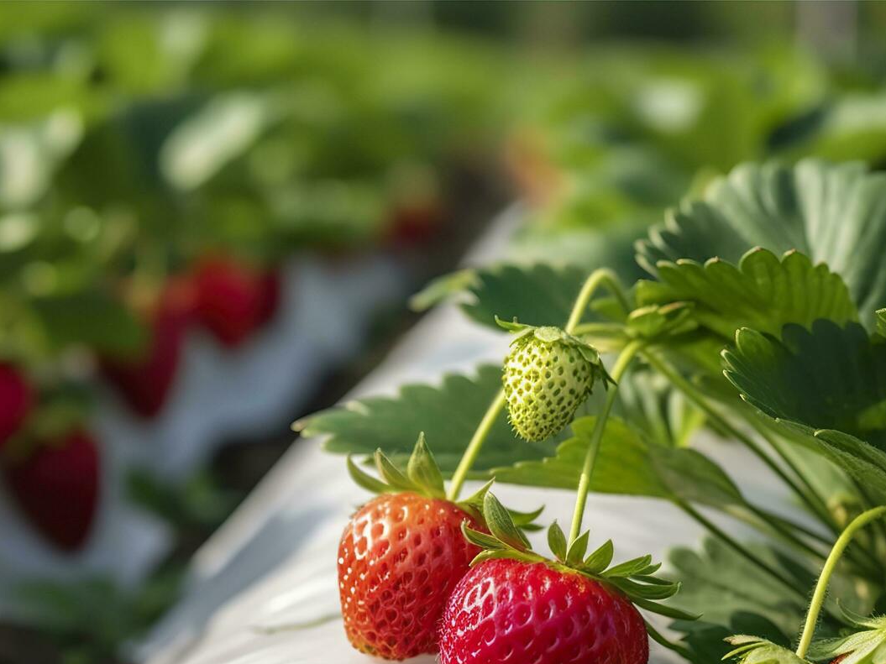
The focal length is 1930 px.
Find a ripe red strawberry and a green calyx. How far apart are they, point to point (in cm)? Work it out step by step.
Ripe red strawberry: pixel (540, 650), depth ≈ 33.3 cm
Green calyx: pixel (577, 560), depth ≈ 34.1 cm
Gap across the image ≈ 1.6 cm
Depth gap = 34.1 − 33.3 = 0.8 cm
Total distance = √(gap across the image² + depth gap²) = √(1.6² + 0.8²) = 1.8 cm
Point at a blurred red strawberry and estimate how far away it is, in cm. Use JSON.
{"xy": [58, 488], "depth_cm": 71.7}
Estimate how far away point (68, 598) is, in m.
0.638
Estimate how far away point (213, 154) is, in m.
0.859
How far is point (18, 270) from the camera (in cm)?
71.5
